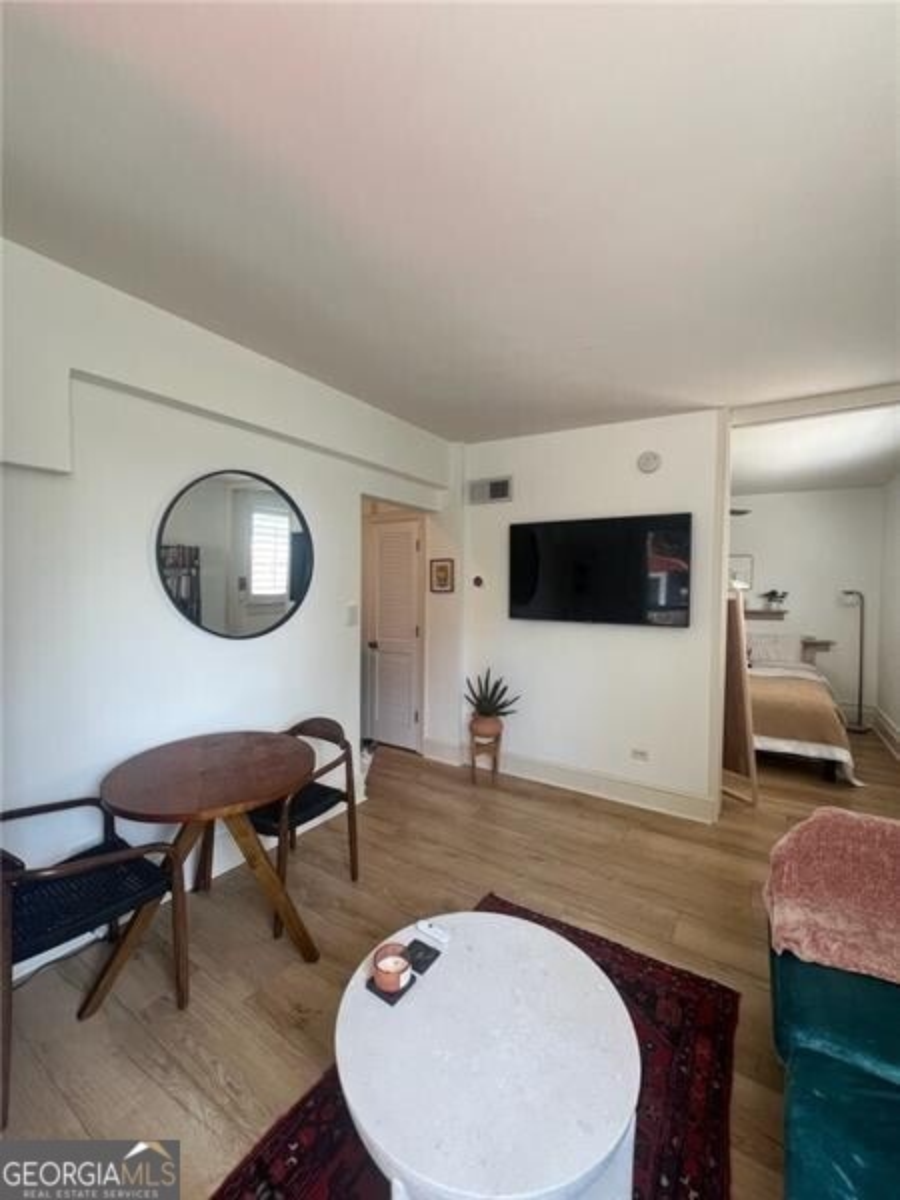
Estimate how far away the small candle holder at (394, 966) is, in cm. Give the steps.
Opposite edges: (392, 942), (392, 996)
Real span ≈ 13.8 cm
Apparent span = 996 - 942 = 54 px
Focal length ≈ 480 px
Depth = focal length × real span / apparent span = 480 × 13.8 / 54 = 122.7 cm
